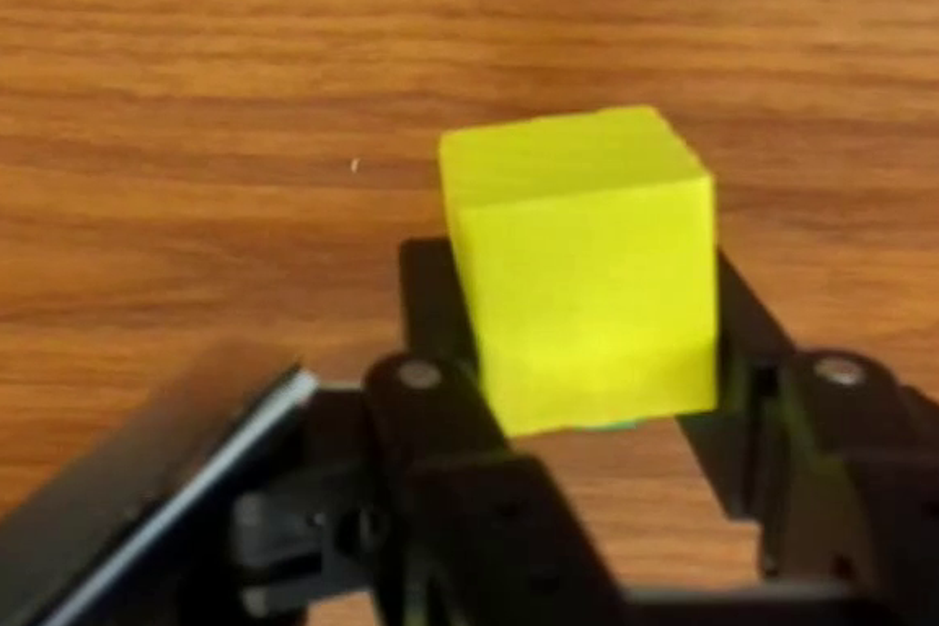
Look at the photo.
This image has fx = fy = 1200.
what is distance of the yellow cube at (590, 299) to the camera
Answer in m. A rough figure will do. I'd estimate 0.14 metres.
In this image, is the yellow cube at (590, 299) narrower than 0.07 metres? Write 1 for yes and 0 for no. 1
